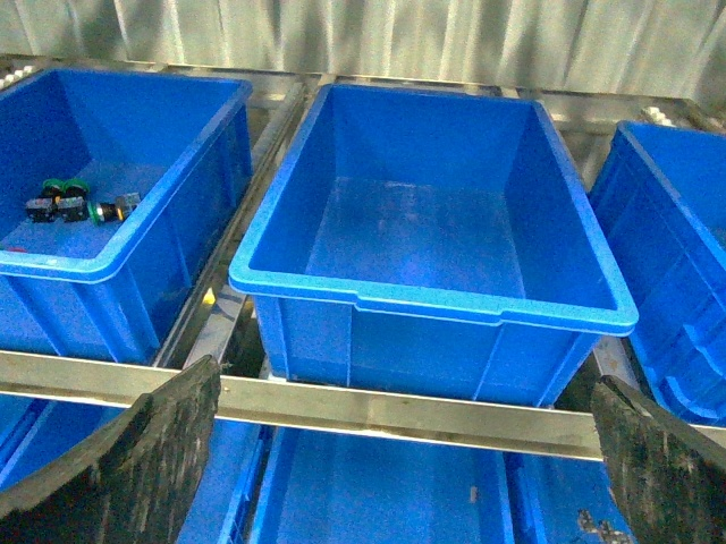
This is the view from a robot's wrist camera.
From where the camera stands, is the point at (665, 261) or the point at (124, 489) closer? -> the point at (124, 489)
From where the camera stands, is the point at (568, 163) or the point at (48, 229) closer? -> the point at (568, 163)
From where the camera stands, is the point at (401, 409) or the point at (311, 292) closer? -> the point at (311, 292)
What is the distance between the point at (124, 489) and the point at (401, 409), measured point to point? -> around 383 millimeters
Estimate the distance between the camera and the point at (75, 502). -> around 63 millimeters
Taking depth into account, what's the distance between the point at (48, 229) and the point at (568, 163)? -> around 741 millimeters
